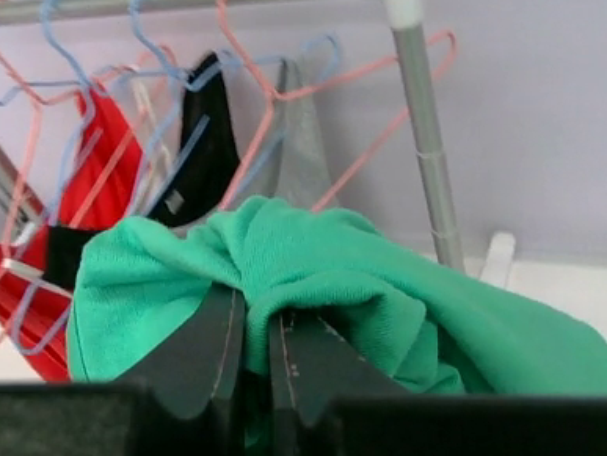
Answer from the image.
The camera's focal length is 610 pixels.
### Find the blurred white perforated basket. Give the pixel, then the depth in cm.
Not in view.

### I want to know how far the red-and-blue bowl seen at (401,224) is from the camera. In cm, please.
Can't see any red-and-blue bowl.

### Where in the image can you see the green fabric?
(388,295)

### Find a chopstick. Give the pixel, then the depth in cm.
Not in this picture.

